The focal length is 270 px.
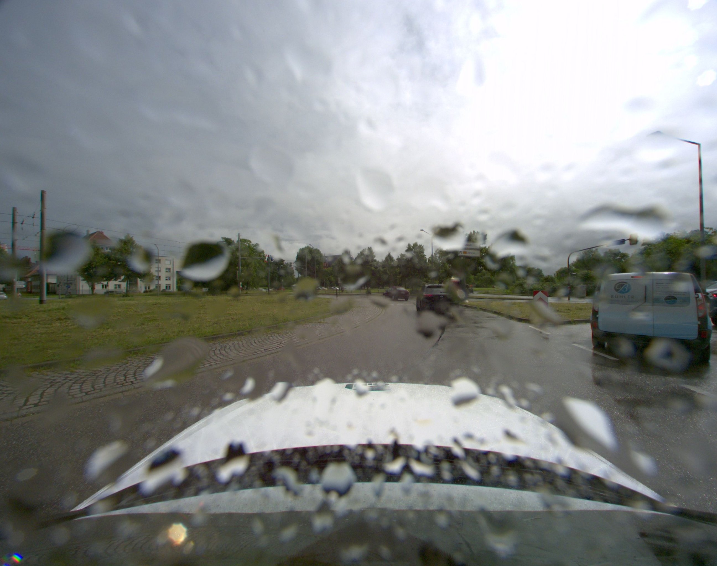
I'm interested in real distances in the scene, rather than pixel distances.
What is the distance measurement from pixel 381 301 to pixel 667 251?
35.0m

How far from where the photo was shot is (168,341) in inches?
238

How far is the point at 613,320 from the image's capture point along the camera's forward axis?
19.7 feet

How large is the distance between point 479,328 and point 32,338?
1178 cm

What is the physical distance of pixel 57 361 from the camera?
4.62 m

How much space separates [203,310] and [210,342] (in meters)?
7.13

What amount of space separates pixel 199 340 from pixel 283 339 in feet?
6.40

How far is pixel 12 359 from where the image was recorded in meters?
4.46

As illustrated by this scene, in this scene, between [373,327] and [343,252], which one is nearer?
[373,327]

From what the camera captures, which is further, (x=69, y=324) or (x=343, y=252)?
(x=343, y=252)

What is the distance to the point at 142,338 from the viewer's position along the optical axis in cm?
618

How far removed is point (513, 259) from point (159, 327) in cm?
6781

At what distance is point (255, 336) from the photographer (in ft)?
23.4

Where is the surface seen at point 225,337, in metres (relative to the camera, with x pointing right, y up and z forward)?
(-3.59, -1.43, 7.00)

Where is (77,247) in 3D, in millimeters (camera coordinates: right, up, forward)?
(-57108, 6638, 53587)

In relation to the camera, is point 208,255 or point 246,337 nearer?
point 246,337

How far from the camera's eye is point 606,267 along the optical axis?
118 ft

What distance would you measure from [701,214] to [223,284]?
83.5 meters

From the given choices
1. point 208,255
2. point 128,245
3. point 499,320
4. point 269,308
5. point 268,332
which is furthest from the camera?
point 208,255

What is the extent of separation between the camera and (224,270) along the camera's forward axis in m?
58.0

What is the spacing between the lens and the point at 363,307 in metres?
16.3

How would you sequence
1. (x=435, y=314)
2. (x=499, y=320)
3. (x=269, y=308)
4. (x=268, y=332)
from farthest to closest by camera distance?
(x=269, y=308) → (x=435, y=314) → (x=499, y=320) → (x=268, y=332)

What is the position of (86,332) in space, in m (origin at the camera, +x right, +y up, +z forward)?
(-7.04, -1.29, 6.83)
